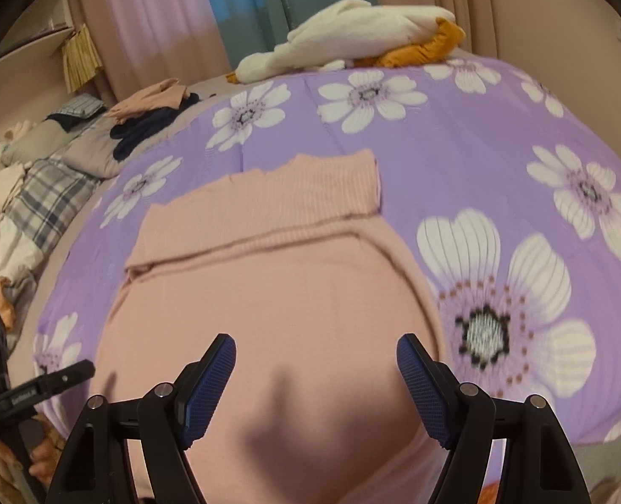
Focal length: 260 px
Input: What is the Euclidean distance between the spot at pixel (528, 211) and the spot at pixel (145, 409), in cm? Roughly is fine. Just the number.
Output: 36
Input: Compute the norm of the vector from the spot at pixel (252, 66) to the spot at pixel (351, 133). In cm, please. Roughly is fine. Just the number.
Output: 66
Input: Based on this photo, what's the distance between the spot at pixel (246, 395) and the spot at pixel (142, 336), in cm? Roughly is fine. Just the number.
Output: 15
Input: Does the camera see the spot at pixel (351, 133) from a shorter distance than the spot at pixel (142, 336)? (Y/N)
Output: N.
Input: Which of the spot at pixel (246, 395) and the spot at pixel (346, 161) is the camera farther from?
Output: spot at pixel (346, 161)
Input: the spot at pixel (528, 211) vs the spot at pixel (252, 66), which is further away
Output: spot at pixel (252, 66)
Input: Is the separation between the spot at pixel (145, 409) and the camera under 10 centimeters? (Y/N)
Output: Y.
